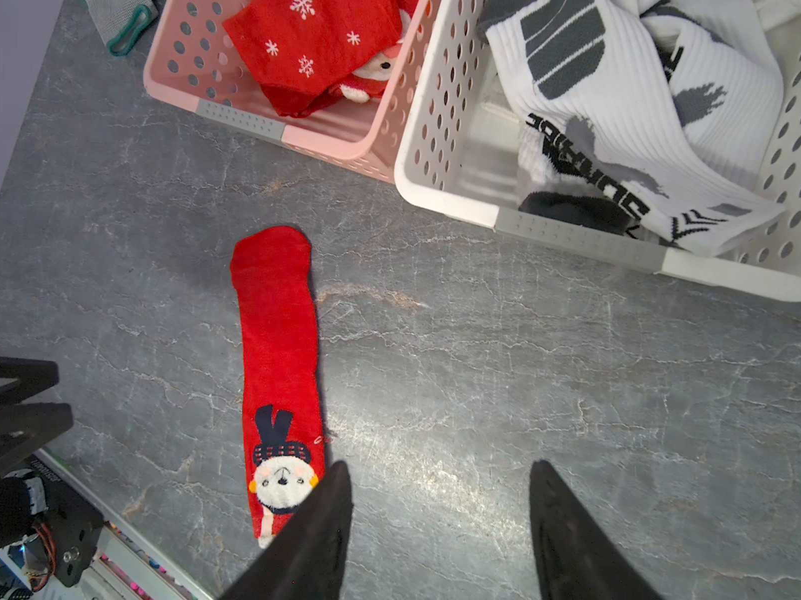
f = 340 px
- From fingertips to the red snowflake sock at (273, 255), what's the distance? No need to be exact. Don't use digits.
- eleven inches
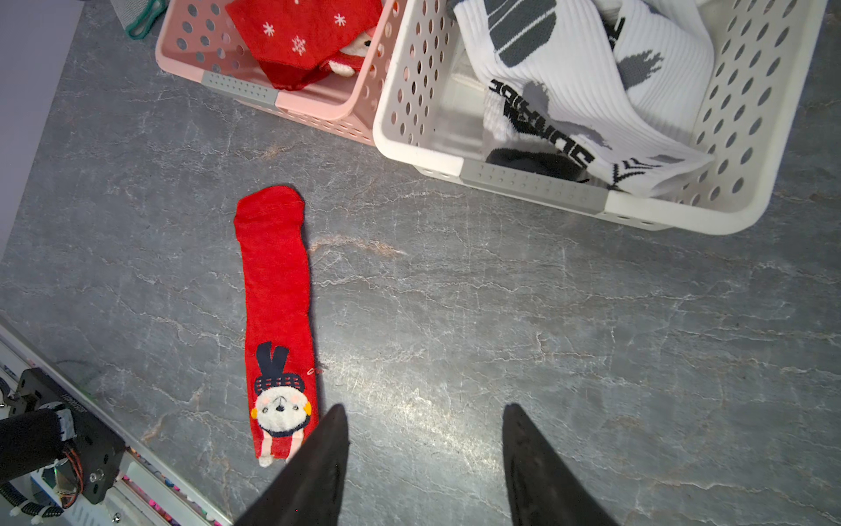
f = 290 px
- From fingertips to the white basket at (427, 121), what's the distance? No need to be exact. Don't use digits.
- nine inches
